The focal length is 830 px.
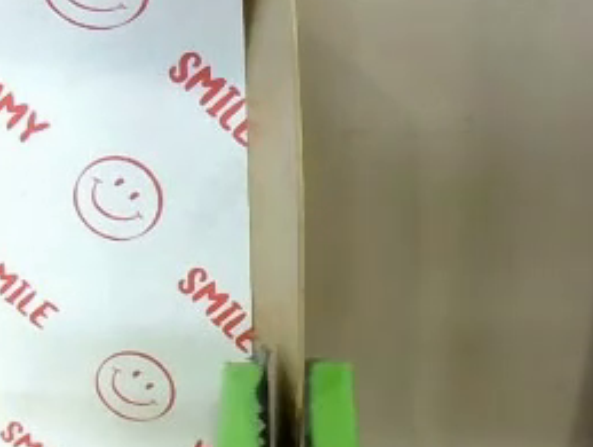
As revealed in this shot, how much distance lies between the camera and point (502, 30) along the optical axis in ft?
0.489

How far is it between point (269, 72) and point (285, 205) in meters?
0.024

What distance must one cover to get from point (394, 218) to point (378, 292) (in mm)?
16

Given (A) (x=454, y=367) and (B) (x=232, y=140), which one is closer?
(B) (x=232, y=140)

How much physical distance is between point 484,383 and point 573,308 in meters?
0.025

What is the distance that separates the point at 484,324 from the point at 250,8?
0.266 feet

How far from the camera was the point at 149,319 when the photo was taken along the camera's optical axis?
165mm

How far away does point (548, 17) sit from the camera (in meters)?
0.148

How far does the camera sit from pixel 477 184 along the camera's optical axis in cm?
16.0

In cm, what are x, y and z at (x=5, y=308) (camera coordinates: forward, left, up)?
(16.5, 6.0, -1.8)

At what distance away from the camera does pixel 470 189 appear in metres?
0.160

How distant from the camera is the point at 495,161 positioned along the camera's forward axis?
0.519 feet

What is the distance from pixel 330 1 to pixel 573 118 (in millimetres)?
52

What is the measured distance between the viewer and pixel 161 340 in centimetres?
16.7

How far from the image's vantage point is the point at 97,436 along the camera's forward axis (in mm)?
177

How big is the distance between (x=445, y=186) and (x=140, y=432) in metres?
0.083

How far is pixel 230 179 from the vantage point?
0.153 meters

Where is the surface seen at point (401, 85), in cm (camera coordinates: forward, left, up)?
(15.3, -2.0, 2.6)

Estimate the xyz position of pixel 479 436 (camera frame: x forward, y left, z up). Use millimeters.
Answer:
(181, -42, -48)

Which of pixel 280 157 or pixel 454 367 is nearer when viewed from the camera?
pixel 280 157
